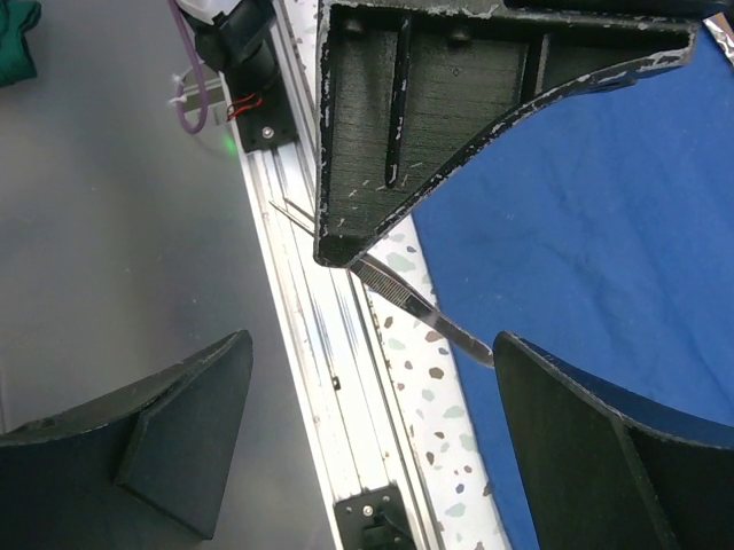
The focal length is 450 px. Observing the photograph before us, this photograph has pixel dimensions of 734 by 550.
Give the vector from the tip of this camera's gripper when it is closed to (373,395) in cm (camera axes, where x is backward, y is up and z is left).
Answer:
(-33.5, -10.4, 0.2)

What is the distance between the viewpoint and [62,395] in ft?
1.67

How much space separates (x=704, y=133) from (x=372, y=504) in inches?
21.50

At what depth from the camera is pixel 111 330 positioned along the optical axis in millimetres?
521

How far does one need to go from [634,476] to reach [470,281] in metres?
0.43

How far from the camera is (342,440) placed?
1.569 ft

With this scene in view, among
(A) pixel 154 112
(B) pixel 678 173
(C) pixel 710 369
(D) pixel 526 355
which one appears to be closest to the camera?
(D) pixel 526 355

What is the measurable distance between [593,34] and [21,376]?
25.30 inches

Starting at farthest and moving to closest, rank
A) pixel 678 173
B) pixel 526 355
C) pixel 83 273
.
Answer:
1. pixel 83 273
2. pixel 678 173
3. pixel 526 355

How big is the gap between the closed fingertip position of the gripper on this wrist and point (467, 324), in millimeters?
353

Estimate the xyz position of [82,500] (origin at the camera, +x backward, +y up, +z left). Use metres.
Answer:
(-0.063, -0.031, 0.042)

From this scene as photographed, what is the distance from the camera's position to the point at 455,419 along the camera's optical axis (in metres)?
0.47

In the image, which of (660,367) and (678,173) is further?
(678,173)

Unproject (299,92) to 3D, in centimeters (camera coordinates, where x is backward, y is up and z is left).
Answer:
(-56.0, 23.7, 9.5)

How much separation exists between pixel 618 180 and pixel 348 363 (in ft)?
1.19

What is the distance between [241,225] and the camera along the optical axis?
0.54 meters

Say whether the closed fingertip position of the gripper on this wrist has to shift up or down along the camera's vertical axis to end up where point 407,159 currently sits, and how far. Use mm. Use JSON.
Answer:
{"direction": "up", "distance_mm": 55}

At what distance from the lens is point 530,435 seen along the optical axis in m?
0.11

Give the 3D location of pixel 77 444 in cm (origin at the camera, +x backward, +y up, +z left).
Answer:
(-6.2, -2.2, 4.1)

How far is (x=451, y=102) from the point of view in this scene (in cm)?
13.1

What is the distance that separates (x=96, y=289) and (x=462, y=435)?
0.45 metres

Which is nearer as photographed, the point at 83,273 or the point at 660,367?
the point at 660,367

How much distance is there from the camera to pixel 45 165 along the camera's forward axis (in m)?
0.57

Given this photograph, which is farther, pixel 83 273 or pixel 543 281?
pixel 83 273

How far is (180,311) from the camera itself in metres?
0.52

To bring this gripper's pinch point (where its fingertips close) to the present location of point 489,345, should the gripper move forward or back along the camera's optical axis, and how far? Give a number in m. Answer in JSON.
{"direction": "forward", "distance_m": 0.331}

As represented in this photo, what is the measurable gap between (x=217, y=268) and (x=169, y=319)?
3.14 inches
